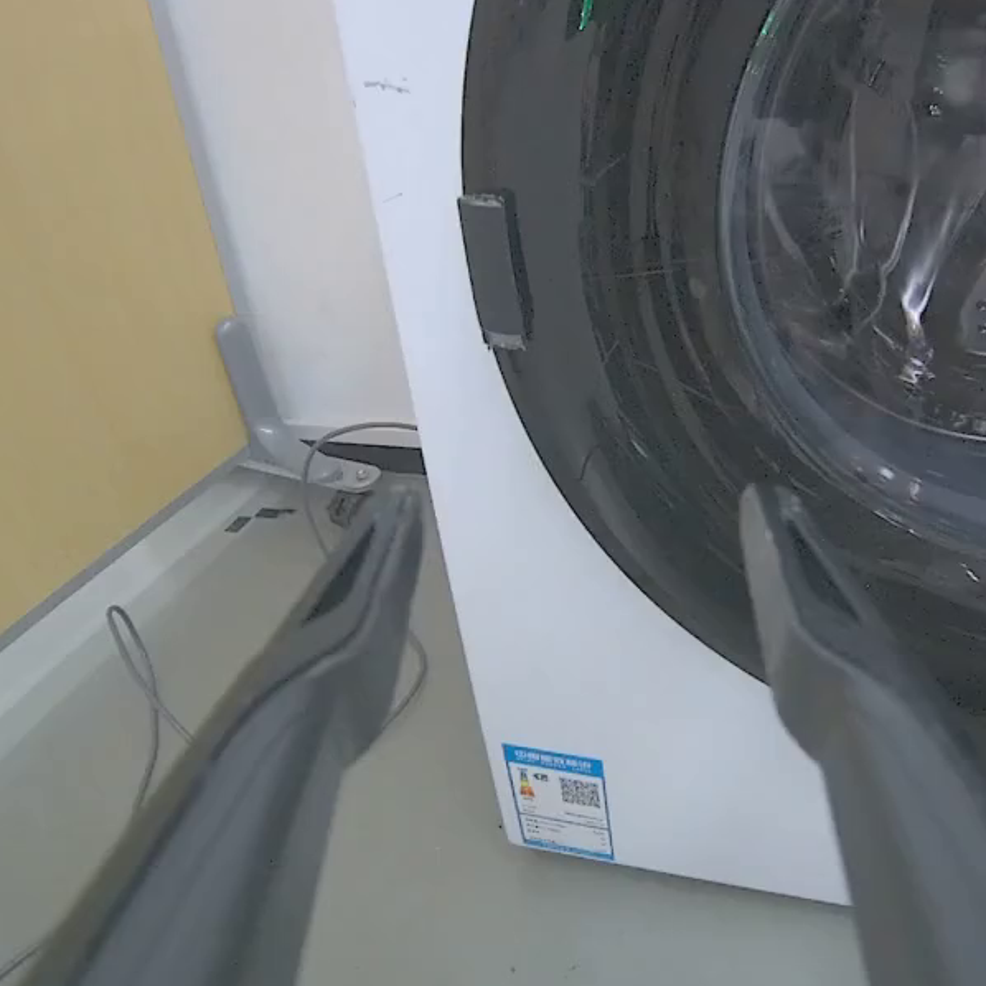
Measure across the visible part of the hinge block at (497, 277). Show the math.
True span ≈ 6.1 cm
Edges: (483, 193), (510, 351)
Span in the image = sqrt((510 - 483)^2 + (351 - 193)^2) = 160 px
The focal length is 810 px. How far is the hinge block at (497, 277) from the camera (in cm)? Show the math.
Depth = focal length * true span / span in the image = 810 * 6.1 / 160 = 30.9 cm
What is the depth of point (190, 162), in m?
0.923
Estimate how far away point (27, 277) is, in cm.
75.9
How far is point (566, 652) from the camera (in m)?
0.461
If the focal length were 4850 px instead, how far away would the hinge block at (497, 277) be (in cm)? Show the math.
Depth = focal length * true span / span in the image = 4850 * 6.1 / 160 = 184.9 cm
